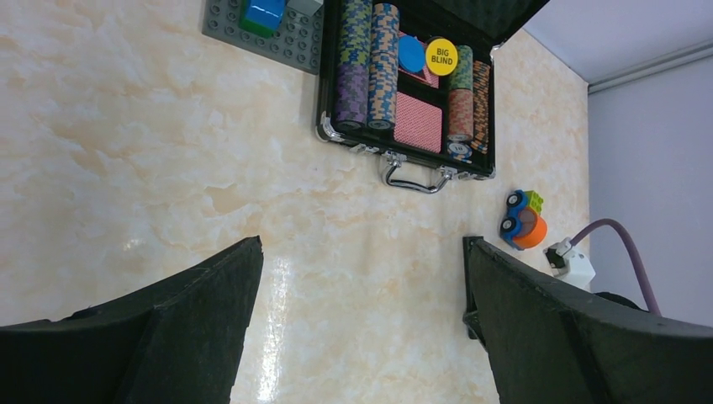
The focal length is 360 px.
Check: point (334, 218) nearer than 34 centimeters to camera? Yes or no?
No.
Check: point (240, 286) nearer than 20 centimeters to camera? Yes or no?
Yes.
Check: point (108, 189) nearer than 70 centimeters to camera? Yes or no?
Yes.
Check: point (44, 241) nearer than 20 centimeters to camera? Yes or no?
No.
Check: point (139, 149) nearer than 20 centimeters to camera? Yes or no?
No.
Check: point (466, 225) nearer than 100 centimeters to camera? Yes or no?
Yes.
